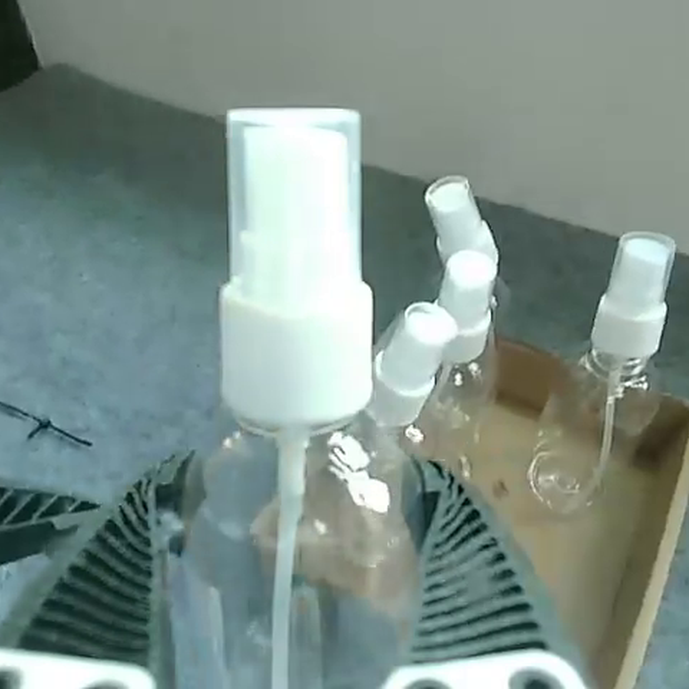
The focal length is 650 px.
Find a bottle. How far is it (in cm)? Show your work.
Location: (605, 398)
Opposite edges: (574, 357), (659, 396)
Span in the image = sqrt((659 - 574)**2 + (396 - 357)**2) = 94 px
Physical span ~ 3.5 cm
Depth = focal length * physical span / span in the image = 650 * 3.5 / 94 = 24.2 cm
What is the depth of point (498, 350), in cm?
33.4
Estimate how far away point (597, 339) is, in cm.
23.8
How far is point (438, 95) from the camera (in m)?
0.45
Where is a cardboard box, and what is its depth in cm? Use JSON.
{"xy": [602, 560], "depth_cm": 29.1}
